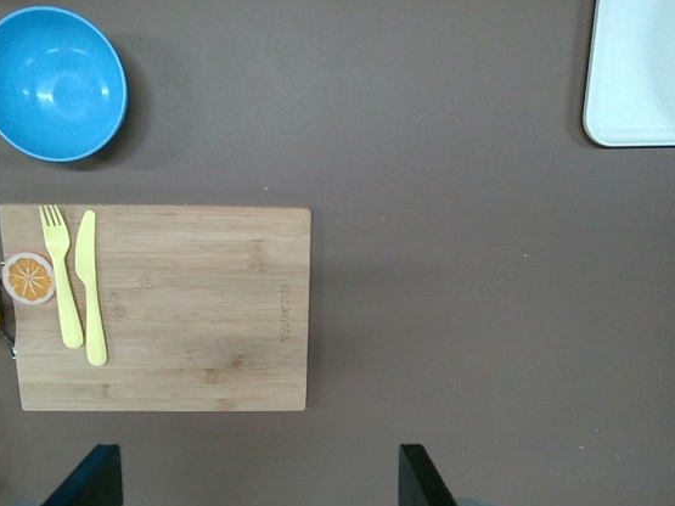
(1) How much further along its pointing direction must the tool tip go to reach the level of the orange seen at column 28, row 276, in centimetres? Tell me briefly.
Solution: Something like 33.9cm.
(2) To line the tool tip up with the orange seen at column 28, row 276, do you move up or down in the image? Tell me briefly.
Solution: Up, in the camera frame.
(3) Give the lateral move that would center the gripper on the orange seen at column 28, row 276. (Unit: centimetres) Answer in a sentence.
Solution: My estimate is 27.0cm to the left.
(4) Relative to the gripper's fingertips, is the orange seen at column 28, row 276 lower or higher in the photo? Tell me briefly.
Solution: The orange seen at column 28, row 276 is higher in the photo.
